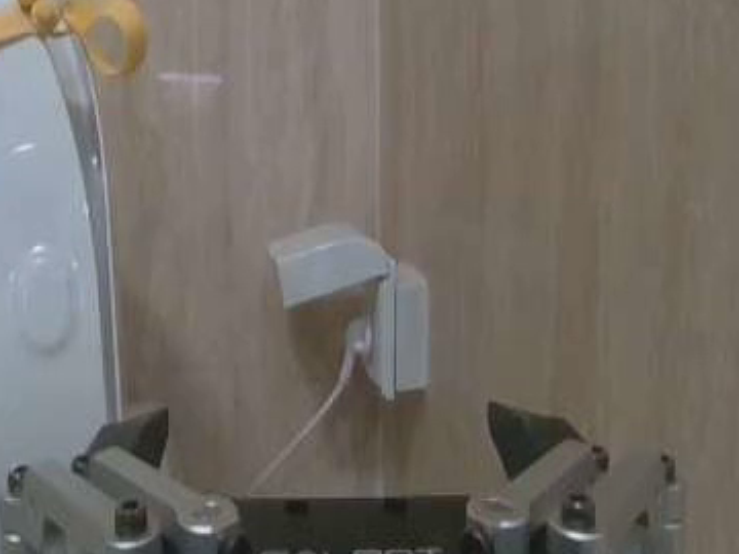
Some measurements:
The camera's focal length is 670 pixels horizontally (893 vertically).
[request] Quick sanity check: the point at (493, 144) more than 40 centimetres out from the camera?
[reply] Yes
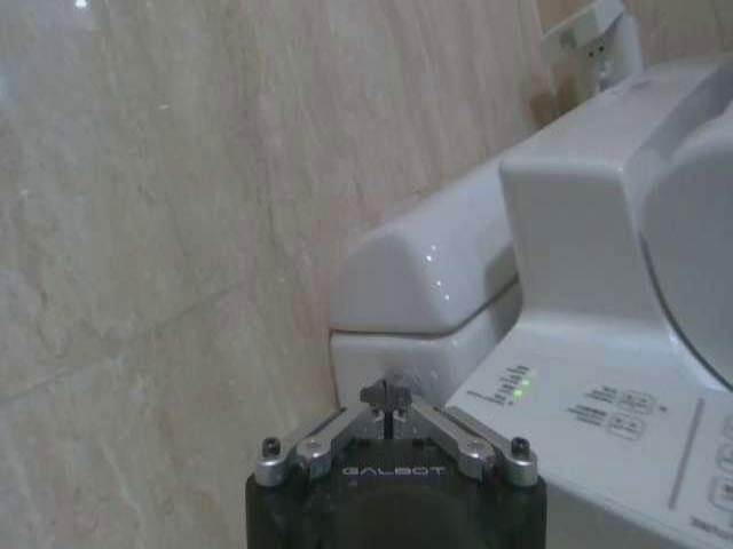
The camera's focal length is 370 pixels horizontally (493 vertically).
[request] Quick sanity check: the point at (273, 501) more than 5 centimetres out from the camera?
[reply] Yes
